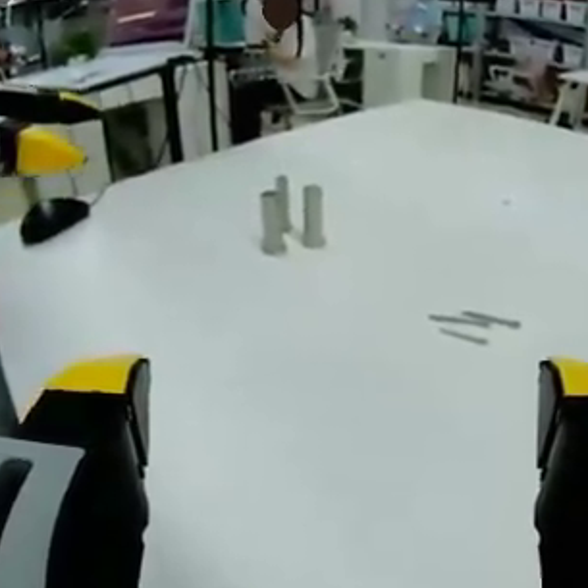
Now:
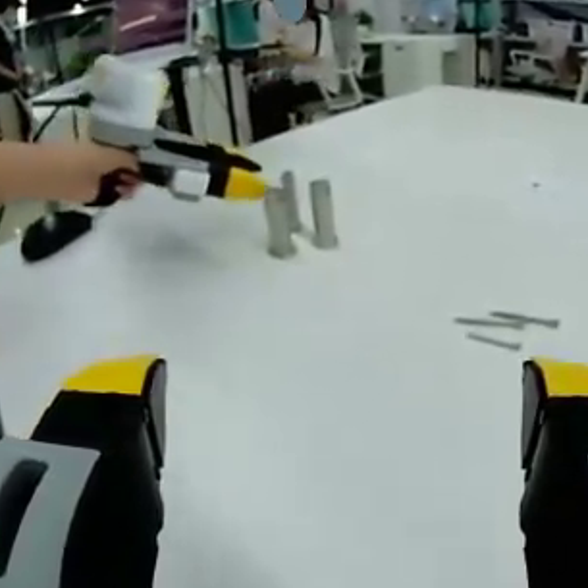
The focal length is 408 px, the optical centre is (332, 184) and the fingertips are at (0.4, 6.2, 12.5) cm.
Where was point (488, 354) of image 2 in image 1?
[459, 350]
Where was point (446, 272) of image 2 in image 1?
[423, 276]
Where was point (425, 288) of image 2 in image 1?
[404, 289]
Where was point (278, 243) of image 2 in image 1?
[270, 242]
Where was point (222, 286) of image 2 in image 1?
[214, 278]
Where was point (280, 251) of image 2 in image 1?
[271, 249]
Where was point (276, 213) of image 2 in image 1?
[270, 213]
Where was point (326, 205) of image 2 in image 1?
[317, 209]
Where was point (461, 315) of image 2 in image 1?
[435, 312]
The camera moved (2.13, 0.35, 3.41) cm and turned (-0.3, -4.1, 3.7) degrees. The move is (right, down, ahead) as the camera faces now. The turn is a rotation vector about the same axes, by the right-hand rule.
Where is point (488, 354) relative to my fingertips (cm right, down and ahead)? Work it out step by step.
Match in image 1: (459, 350)
Lens distortion: too large to triangulate
Depth ≈ 24.2 cm
Right of the camera ≈ 10.4 cm
Down from the camera ≈ 11.4 cm
From the fingertips = (right, down, depth) - fingertips = (10.4, 11.4, 24.2) - (0.4, 6.2, 12.5) = (10.0, 5.2, 11.7) cm
Would closing now pinch that exact spot? no
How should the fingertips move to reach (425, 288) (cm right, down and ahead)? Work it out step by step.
Match in image 1: (404, 289)
Lens distortion: small
Without the rotation = (404, 289) rotated by (0.3, 4.1, -3.7) degrees = (441, 283)
Disparity in x = 441 - 425 = 16 px
Pixels from centre = 441 - 332 = 109 px
Depth = (focal length × move right - pixels from centre × move ahead) / disparity = (408 × 2.13 - 109 × 3.41) / 16 = (869.04 - 371.69) / 16 = 497.35 / 16 = 31.1 cm
Right of the camera ≈ 7.4 cm
Down from the camera ≈ 8.3 cm
From the fingertips = (right, down, depth) - fingertips = (7.4, 8.3, 31.1) - (0.4, 6.2, 12.5) = (7.0, 2.1, 18.6) cm
Would closing now pinch that exact spot? no
